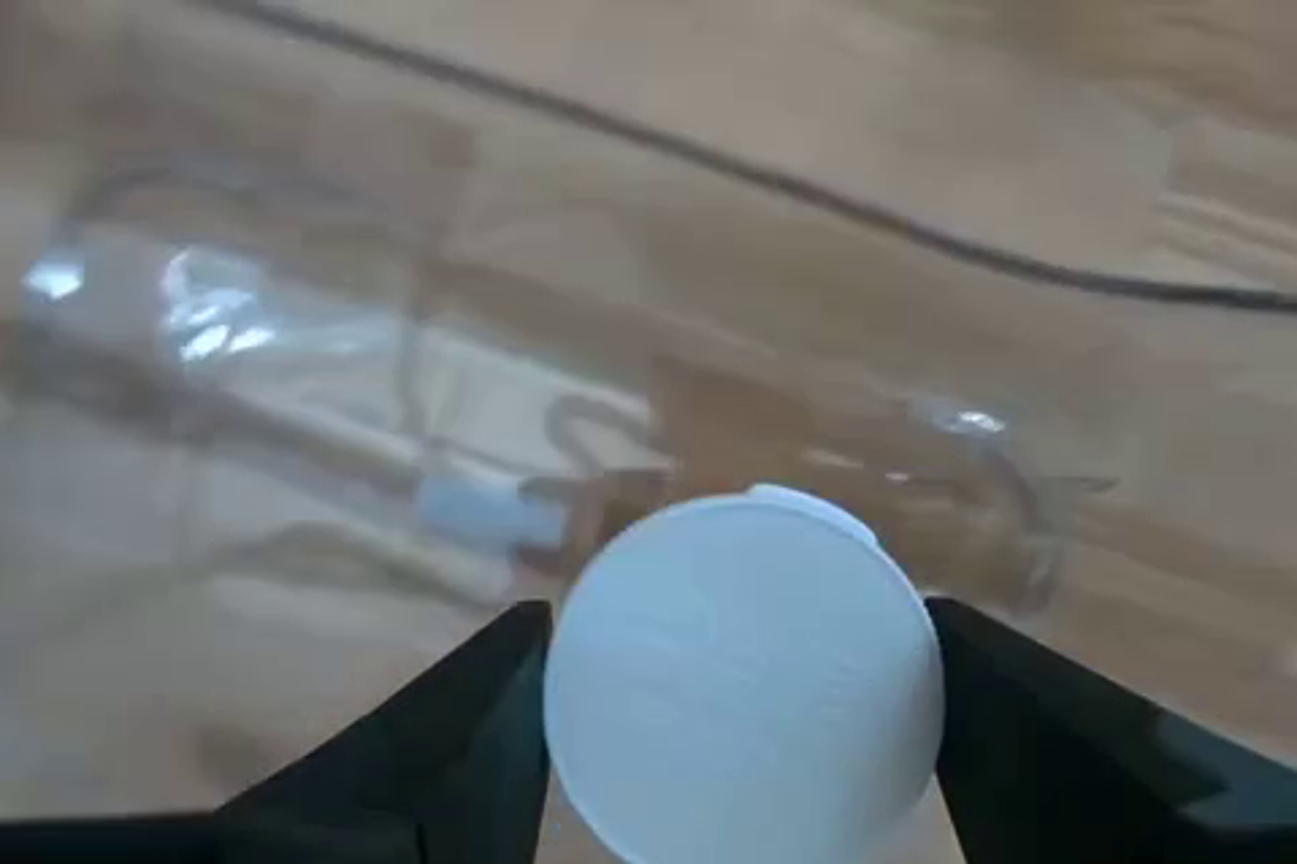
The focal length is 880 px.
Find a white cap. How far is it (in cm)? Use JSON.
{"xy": [745, 662], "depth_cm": 9.4}
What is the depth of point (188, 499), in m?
0.19
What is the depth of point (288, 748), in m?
0.19
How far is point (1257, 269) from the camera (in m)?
0.17
